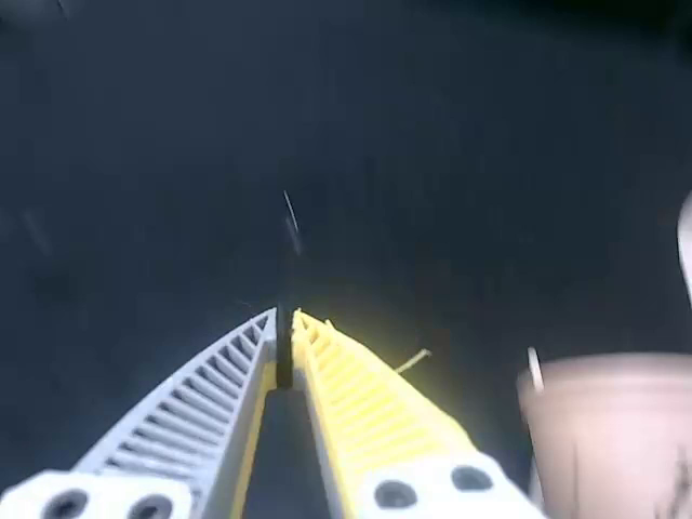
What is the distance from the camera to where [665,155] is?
37.2 centimetres

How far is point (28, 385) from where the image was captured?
27.7 cm

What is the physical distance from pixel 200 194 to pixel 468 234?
0.18m

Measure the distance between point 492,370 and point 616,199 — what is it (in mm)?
169

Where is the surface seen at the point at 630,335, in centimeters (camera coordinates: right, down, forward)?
(16.6, 4.6, 27.5)

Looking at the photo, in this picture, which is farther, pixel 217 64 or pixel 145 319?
pixel 217 64

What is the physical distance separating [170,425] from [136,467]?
0.037 feet

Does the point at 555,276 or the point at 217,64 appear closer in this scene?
the point at 555,276

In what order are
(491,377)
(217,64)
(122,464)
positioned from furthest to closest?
(217,64) → (491,377) → (122,464)

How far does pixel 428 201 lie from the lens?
35.0 cm

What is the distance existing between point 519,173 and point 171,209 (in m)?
0.25

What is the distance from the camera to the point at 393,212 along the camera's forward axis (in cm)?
34.5

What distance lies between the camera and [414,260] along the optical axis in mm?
320

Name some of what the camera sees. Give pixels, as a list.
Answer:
- cup (612, 433)

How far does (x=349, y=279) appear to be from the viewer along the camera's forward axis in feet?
1.02

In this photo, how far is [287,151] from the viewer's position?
0.35 metres

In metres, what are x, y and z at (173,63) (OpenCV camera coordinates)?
(-0.111, -0.132, 0.344)

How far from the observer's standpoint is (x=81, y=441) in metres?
0.26
